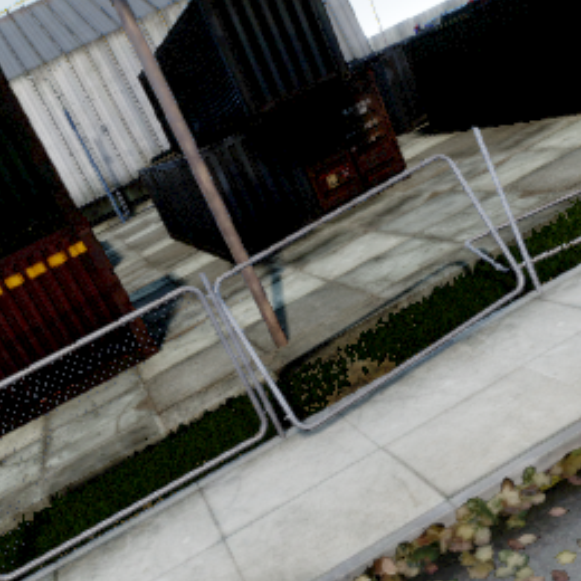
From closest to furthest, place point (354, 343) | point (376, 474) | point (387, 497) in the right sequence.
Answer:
point (387, 497) < point (376, 474) < point (354, 343)

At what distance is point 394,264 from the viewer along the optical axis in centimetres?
1311

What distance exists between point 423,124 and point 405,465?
2342cm

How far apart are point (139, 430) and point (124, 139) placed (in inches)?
1712

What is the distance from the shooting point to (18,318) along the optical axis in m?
13.6

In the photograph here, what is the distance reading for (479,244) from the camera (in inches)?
477

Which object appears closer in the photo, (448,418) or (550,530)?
(550,530)

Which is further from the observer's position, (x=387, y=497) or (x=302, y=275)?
(x=302, y=275)

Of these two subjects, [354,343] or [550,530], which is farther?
[354,343]

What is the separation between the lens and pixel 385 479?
22.1 feet

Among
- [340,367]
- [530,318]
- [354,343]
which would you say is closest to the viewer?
[530,318]

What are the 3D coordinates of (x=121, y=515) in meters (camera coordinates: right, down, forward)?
(-1.96, 2.62, 7.95)

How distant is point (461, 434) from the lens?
6.91 m

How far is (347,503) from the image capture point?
6598mm

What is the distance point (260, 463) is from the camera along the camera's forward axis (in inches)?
319

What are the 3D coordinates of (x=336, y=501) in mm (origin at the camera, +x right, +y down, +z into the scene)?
(437, 2061, 6711)

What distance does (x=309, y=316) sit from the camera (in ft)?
40.8

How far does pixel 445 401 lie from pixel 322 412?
165 centimetres

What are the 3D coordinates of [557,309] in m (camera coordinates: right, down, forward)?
(3.15, 0.28, 8.62)

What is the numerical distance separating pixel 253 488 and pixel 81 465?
3.95m

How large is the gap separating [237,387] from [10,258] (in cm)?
561

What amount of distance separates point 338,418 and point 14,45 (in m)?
54.2

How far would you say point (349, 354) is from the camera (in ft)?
34.0
